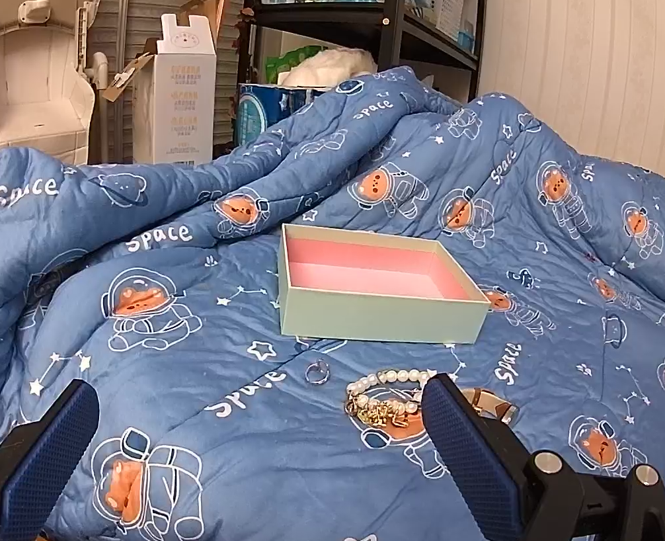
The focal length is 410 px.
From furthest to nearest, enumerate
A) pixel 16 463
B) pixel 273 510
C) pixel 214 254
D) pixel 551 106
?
pixel 551 106 > pixel 214 254 > pixel 273 510 > pixel 16 463

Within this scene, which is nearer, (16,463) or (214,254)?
(16,463)

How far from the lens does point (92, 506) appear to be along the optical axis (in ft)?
0.662

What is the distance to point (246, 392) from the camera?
0.897ft

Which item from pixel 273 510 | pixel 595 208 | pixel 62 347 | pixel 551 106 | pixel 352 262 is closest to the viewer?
pixel 273 510

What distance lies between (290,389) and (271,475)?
0.085 meters

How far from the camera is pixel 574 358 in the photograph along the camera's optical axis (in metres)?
0.394

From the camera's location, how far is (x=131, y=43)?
1.277m

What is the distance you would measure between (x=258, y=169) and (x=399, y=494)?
0.467 meters

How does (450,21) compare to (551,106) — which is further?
(551,106)

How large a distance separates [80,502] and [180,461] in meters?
0.093

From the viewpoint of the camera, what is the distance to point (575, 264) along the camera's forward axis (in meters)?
0.598

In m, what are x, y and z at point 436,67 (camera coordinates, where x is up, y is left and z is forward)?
(0.818, -0.456, 1.482)

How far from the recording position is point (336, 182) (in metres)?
0.590

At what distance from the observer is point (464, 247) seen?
59.0 centimetres

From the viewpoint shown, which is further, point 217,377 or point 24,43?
point 24,43

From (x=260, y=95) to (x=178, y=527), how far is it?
726mm

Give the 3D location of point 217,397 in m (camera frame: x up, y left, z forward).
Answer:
(-0.089, 0.077, 0.263)

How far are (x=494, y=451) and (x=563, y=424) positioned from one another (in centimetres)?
29.6

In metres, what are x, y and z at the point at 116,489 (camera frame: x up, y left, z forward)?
(-0.144, 0.133, 0.208)

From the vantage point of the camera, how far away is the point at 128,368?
0.261 metres

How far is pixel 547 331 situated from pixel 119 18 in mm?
1651

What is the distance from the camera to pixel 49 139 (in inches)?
37.29
